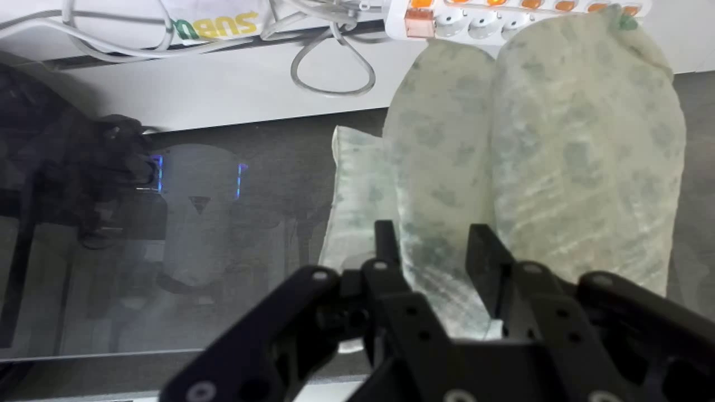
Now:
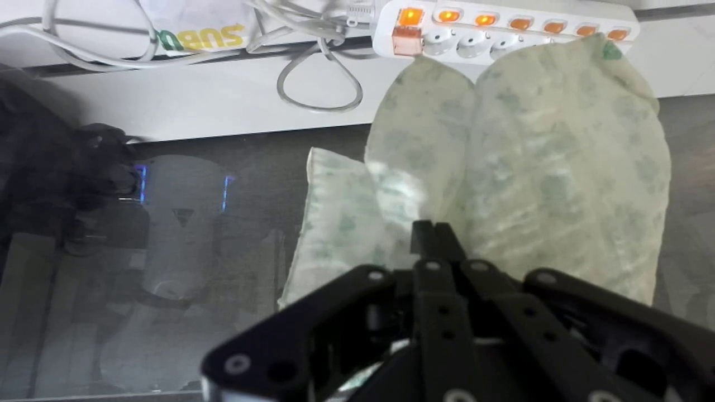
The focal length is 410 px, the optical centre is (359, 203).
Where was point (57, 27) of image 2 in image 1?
[76, 19]
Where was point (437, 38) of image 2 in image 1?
[448, 19]
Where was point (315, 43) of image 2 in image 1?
[327, 28]
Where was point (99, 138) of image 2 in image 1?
[116, 129]
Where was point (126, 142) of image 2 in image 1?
[142, 132]
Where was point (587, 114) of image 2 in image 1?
[605, 84]
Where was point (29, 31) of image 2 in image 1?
[49, 24]
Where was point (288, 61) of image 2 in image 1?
[301, 47]
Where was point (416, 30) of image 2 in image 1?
[428, 12]
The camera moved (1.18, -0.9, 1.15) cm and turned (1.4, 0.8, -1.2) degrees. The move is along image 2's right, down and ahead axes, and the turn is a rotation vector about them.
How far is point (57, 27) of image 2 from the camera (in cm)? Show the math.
In image 1: (76, 19)
Lens distortion: small
With the camera's turn undone = (76, 19) rotated by (-1.4, -0.8, 1.2) degrees = (74, 23)
Shift in x = 74 - 57 = 17 px
Pixels from centre = 74 - 359 = -285 px
Depth = (focal length · move right - pixels from centre · move ahead) / shift = (410 · 1.18 - (-285) · 1.15) / 17 = (483.8 - (-327.75)) / 17 = 811.55 / 17 = 47.7 cm
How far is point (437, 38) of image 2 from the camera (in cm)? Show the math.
In image 1: (448, 19)
Lens distortion: small
With the camera's turn undone = (448, 19) rotated by (-1.4, -0.8, 1.2) degrees = (445, 33)
Shift in x = 445 - 437 = 8 px, too small to triangulate
Depth ≈ 46.2 cm
